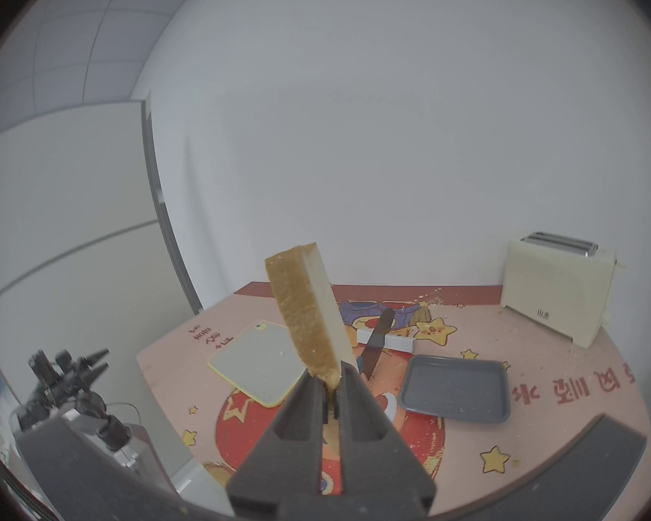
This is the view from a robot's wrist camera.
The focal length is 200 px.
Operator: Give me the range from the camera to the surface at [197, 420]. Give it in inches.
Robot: 9.9 in.
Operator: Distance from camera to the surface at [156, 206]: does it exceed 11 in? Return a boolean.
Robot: True
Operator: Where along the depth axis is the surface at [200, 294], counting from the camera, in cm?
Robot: 141.5 cm.
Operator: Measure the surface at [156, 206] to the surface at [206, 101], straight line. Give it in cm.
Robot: 55.0 cm.
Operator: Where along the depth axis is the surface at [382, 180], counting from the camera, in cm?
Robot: 49.8 cm.
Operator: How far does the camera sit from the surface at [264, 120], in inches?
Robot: 23.5 in.
